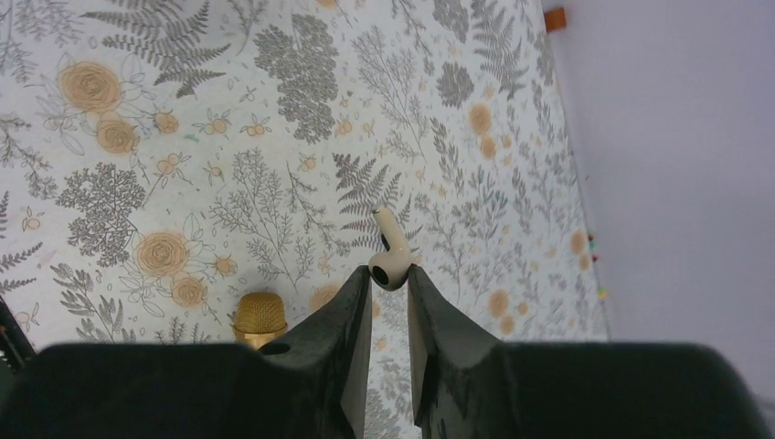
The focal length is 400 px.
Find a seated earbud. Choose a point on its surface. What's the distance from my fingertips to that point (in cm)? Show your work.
Where the fingertips would meet: at (389, 272), depth: about 14.9 cm
Seated earbud: at (388, 262), depth: about 13.6 cm
Forward = object depth - fingertip depth = 13.6 - 14.9 = -1.3 cm
Right of the fingertips: about 0.0 cm
Down from the fingertips: about -0.5 cm
Total distance = sqrt(forward^2 + right^2 + down^2) = sqrt((-1.3)^2 + 0.0^2 + (-0.5)^2) = 1.4 cm
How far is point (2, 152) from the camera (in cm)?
29.3
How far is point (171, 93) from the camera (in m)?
0.347
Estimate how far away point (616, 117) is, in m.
0.593
